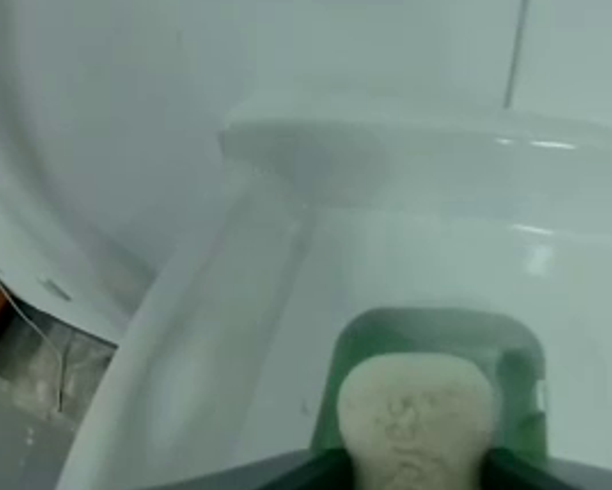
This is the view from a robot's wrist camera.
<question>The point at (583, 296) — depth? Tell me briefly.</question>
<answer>Approximately 11.9 centimetres.</answer>
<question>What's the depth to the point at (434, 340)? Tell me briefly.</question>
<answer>Somewhere near 11.6 centimetres.</answer>
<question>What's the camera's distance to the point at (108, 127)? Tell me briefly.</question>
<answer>Around 33.3 centimetres.</answer>
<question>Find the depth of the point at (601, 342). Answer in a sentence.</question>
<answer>That's 10.6 centimetres.</answer>
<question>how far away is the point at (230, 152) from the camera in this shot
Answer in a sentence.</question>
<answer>I'd say 21.3 centimetres.</answer>
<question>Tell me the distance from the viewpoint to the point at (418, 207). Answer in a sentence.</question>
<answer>The depth is 17.0 centimetres.</answer>
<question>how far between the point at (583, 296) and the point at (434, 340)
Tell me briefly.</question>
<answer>Best guess: 7.6 centimetres.</answer>
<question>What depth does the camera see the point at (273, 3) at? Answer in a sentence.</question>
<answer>I'd estimate 18.9 centimetres.</answer>
